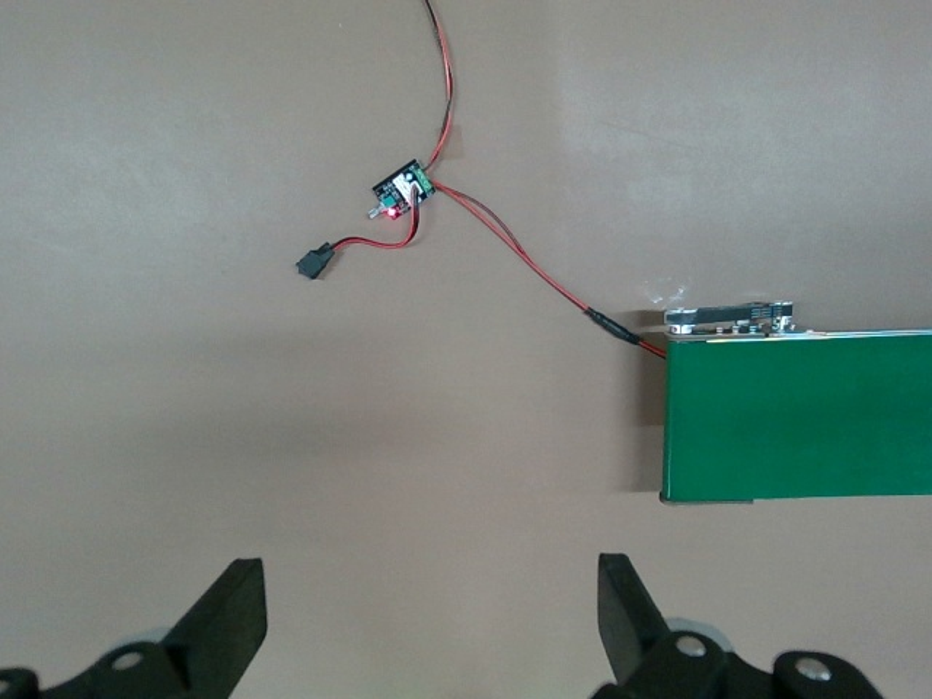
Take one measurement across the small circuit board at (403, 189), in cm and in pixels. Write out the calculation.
True size ≈ 6.4 cm
Opposite edges: (369, 213), (425, 175)
Size in pixels = √((425 − 369)² + (213 − 175)²) = 68 px
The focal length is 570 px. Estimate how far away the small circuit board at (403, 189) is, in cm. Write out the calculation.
Distance from the camera = focal length × true size ÷ size in pixels = 570 × 6.4 ÷ 68 = 53.6 cm
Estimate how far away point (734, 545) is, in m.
0.59
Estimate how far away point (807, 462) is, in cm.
50.0
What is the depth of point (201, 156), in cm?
52.8
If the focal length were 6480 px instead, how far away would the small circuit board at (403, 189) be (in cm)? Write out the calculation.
Distance from the camera = focal length × true size ÷ size in pixels = 6480 × 6.4 ÷ 68 = 609.9 cm
